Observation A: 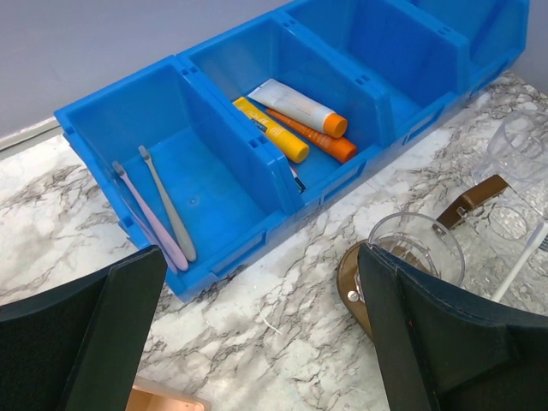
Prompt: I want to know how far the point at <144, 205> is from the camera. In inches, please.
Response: about 16.6 in

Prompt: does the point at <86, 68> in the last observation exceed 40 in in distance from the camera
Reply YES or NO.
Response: NO

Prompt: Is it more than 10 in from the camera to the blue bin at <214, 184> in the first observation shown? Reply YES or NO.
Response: YES

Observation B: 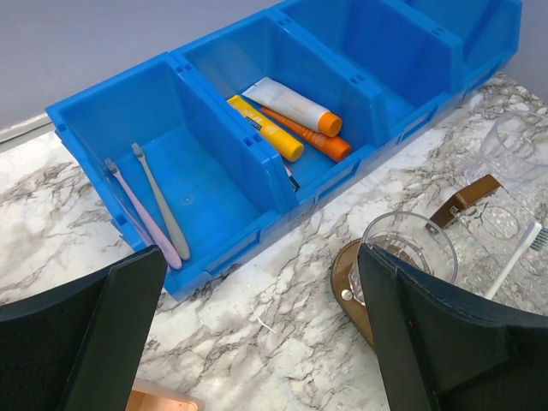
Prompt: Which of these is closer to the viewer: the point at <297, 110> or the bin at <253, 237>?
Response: the bin at <253, 237>

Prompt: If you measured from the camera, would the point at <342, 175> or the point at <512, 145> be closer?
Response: the point at <342, 175>

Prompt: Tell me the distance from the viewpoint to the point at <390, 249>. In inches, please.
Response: about 13.2 in

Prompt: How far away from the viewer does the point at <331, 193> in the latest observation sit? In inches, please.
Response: about 16.4 in

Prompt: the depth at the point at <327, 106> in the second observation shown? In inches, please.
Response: about 17.6 in

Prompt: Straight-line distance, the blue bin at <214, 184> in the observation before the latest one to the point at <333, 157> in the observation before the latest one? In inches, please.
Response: about 6.6 in

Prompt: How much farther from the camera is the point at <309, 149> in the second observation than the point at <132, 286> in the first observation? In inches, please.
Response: 14.1 in

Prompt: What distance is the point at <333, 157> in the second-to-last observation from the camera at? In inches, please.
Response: about 18.3 in

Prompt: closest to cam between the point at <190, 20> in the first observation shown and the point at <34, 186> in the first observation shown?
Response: the point at <34, 186> in the first observation shown

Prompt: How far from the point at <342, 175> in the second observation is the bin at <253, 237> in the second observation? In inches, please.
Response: about 5.1 in

